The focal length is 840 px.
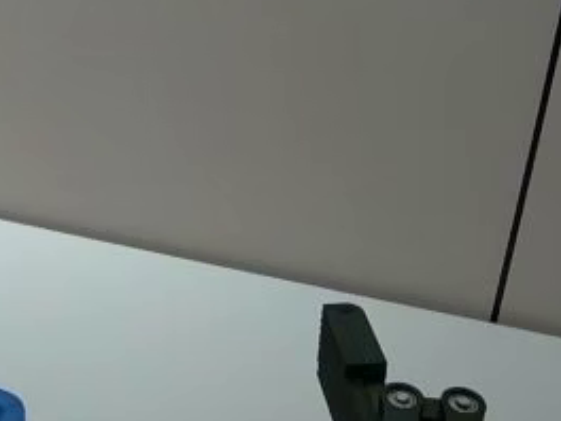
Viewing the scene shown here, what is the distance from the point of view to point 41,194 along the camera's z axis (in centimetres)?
64.4

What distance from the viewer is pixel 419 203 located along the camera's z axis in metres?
0.586

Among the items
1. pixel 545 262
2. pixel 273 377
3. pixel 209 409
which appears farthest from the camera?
pixel 545 262

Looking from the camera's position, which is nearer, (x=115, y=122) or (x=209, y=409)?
(x=209, y=409)

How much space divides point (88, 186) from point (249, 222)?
5.00 inches

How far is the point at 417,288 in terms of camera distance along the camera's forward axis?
0.616 metres

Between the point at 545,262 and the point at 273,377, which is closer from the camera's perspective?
the point at 273,377

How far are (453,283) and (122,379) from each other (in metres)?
0.240

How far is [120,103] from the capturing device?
1.948ft

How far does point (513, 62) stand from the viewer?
1.746 ft

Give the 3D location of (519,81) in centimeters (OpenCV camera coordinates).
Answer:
(14.3, -7.9, 53.7)

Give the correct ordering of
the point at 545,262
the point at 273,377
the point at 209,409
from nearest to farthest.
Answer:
the point at 209,409, the point at 273,377, the point at 545,262

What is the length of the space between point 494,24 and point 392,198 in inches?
5.25

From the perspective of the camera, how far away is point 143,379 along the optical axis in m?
0.510

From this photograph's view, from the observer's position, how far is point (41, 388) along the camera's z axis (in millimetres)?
490

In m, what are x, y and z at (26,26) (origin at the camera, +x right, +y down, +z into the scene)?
(-0.183, -0.133, 0.579)

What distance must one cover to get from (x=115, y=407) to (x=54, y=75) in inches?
9.74

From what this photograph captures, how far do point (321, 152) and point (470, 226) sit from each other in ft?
0.353

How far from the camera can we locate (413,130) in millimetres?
564

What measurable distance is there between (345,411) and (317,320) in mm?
426

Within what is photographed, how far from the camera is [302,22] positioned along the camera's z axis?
0.543 metres

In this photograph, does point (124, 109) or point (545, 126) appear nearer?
point (545, 126)

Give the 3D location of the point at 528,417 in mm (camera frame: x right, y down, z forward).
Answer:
(138, 117, 525)
